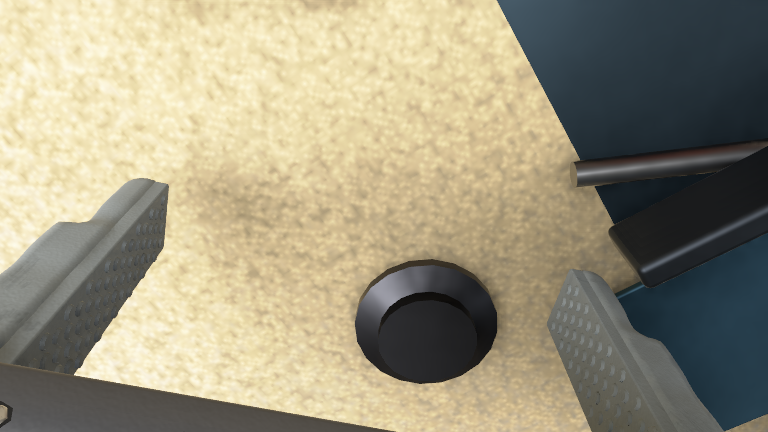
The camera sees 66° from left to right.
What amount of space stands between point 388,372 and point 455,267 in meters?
0.046

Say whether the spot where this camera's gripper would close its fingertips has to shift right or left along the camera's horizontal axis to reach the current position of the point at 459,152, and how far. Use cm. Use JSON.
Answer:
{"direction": "right", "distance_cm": 2.7}

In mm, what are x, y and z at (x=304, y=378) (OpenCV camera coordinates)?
(-29, 59, 212)

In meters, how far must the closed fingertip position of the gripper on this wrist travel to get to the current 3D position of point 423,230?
0.029

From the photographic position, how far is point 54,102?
0.171 m

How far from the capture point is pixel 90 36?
0.163m

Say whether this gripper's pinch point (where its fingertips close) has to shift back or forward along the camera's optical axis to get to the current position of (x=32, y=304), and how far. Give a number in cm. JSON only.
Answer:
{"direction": "back", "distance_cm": 6.4}

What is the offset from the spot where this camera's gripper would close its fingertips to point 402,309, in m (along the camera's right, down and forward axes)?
(0.010, 0.018, 0.021)

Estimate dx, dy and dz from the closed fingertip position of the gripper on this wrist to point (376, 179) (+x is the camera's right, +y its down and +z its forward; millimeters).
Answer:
(2, -23, 16)

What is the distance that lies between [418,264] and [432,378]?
40 mm

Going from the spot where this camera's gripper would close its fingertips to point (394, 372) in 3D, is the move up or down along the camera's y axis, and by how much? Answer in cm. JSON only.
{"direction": "down", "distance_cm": 4.3}

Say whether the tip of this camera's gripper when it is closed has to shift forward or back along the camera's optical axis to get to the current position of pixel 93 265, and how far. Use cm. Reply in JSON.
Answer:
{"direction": "back", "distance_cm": 4.9}

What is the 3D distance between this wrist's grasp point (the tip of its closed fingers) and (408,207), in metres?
0.027

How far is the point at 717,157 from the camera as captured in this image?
6.62 inches

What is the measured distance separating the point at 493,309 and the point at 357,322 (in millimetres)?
45

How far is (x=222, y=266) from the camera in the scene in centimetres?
19.3

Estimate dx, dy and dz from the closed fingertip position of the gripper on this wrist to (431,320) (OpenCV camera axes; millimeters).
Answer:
(19, 22, 23)

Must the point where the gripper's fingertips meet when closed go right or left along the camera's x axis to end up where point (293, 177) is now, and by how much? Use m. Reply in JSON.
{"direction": "left", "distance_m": 0.023}

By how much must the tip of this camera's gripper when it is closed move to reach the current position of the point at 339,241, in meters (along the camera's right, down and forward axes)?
(-0.010, -0.003, 0.025)

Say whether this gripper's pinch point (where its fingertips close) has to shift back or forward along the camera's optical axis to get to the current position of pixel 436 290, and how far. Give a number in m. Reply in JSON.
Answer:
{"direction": "forward", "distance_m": 0.024}
